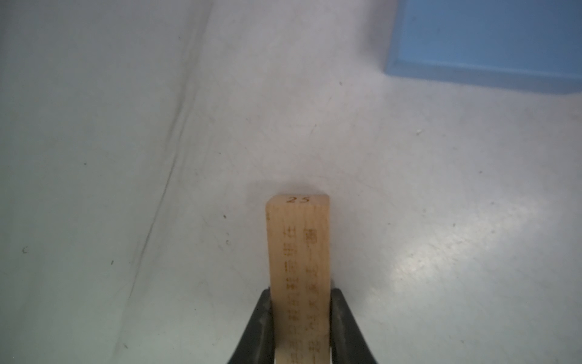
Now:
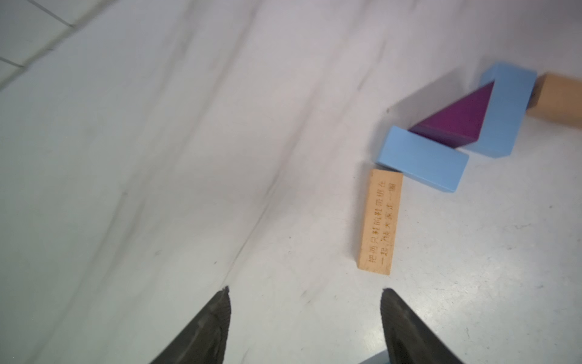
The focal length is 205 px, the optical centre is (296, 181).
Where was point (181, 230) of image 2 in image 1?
[56, 215]
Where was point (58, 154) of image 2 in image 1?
out of view
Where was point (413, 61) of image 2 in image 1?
out of view
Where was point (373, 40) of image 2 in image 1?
out of view
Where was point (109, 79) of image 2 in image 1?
out of view
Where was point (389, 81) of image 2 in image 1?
out of view
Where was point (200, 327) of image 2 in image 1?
on the gripper
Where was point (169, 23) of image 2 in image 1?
out of view
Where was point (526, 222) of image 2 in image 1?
out of view
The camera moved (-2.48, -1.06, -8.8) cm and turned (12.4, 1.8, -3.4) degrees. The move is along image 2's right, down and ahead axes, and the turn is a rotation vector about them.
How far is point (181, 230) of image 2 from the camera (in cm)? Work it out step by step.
In image 1: (56, 215)
Lens distortion: small
Without the rotation = (56, 215) rotated by (-12.4, -1.8, 3.4) degrees = (23, 249)
Disparity in x = 23 - 181 = -158 px
Pixels from centre = 23 - 296 = -273 px
Depth = (focal length * move right - pixels from centre * move ahead) / disparity = (205 * (-2.48) - (-273) * (-8.8)) / (-158) = (-508.4 - 2402.4) / (-158) = -2910.8 / (-158) = 18.4 cm
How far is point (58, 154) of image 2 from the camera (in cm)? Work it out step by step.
In image 1: out of view, so can't triangulate
Depth ≈ 20.0 cm
